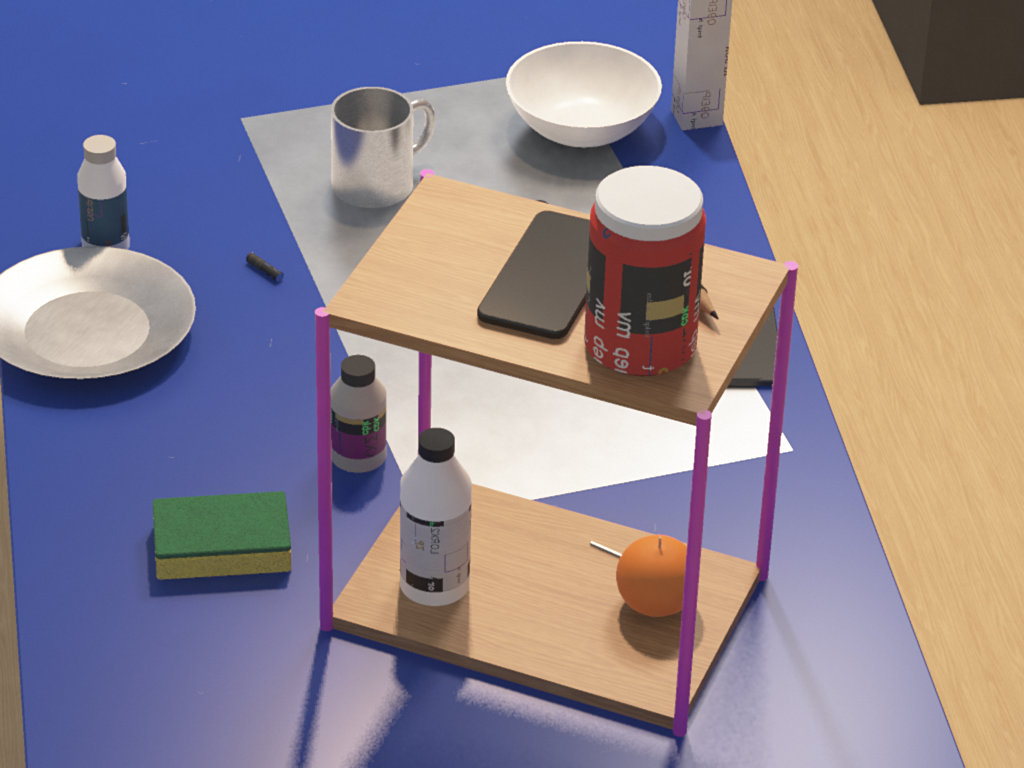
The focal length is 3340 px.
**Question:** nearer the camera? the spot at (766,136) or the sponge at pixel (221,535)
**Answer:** The sponge at pixel (221,535)

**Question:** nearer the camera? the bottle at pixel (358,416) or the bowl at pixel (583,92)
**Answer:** The bottle

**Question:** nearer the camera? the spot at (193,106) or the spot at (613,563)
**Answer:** The spot at (613,563)

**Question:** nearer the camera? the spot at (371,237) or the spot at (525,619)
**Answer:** The spot at (525,619)

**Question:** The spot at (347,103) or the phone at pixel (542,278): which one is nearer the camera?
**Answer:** The phone at pixel (542,278)

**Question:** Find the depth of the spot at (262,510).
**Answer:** 2.86 meters

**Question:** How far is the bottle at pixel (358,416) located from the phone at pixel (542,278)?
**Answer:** 0.35 meters

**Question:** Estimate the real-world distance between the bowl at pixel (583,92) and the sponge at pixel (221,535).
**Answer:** 0.79 meters

